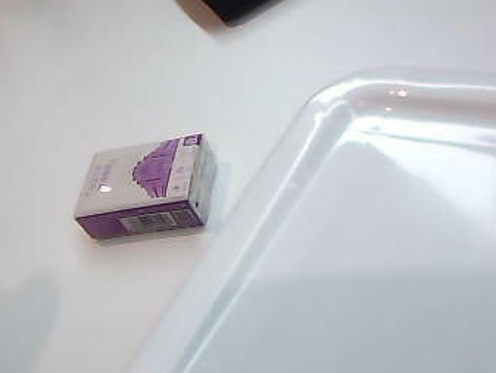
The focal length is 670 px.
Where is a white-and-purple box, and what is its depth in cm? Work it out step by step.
Pixel: (150, 186)
Opposite edges: (80, 195), (214, 178)
Apparent span = sqrt((214 - 80)**2 + (195 - 178)**2) = 135 px
Real span ~ 8.1 cm
Depth = focal length * real span / apparent span = 670 * 8.1 / 135 = 40.2 cm
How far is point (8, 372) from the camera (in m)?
0.366
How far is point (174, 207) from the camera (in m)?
0.371
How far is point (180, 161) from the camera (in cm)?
38.5
